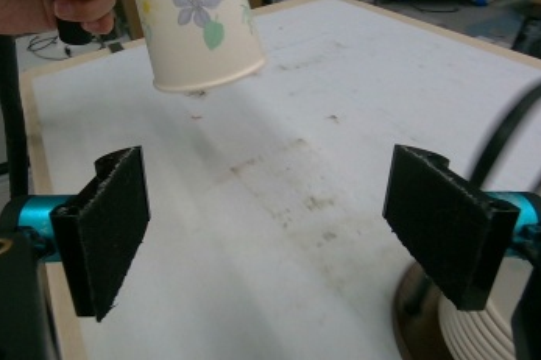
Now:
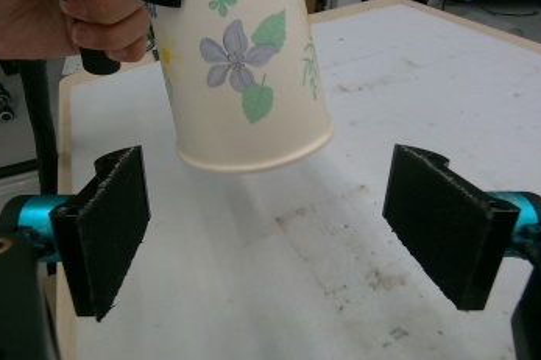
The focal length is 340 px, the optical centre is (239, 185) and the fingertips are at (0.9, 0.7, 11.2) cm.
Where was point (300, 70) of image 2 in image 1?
[239, 13]
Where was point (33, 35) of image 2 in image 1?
[15, 11]
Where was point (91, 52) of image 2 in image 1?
[68, 24]
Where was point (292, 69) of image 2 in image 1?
[234, 11]
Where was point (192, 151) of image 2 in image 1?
[168, 81]
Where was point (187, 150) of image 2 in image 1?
[164, 81]
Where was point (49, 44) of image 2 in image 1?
[28, 19]
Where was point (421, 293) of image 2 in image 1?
[345, 208]
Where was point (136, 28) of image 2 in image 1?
[106, 3]
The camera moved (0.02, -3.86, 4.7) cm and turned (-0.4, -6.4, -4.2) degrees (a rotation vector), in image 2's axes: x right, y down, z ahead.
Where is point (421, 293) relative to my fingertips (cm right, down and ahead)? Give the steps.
Same point in image 1: (345, 208)
Lens distortion: small
Without the rotation = (345, 208) rotated by (0.4, 6.4, 4.2) degrees = (386, 216)
Disparity in y = 216 − 293 = -77 px
Pixels from centre = 216 − 185 = 31 px
Depth = (focal length × move down − pixels from centre × move ahead) / disparity = (340 × (-3.86) − 31 × 4.7) / (-77) = (-1312.4 − 145.7) / (-77) = -1458.1 / (-77) = 18.9 cm
Right of the camera = (x − centre x) × depth / focal length = (421 − 239) × 18.9 / 340 = 10.1 cm
Down from the camera = (y − centre y) × depth / focal length = (293 − 185) × 18.9 / 340 = 6.0 cm
From the fingertips = (right, down, depth) − fingertips = (10.1, 6.0, 18.9) − (0.9, 0.7, 11.2) = (9.2, 5.3, 7.7) cm
Between the fingers? no
